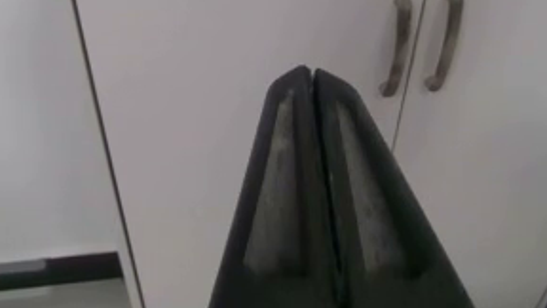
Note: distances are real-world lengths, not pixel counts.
distance point (150, 109) to point (200, 73) - 5 cm
point (67, 170) depth value - 90 cm
range point (80, 240) to point (67, 170) - 18 cm
distance between point (481, 50) and point (536, 109) - 12 cm
point (80, 240) camera depth - 103 cm
closer one (point (536, 109), point (150, 109)) - point (150, 109)
distance camera to point (200, 73) - 49 cm
viewer distance to point (481, 50) - 53 cm
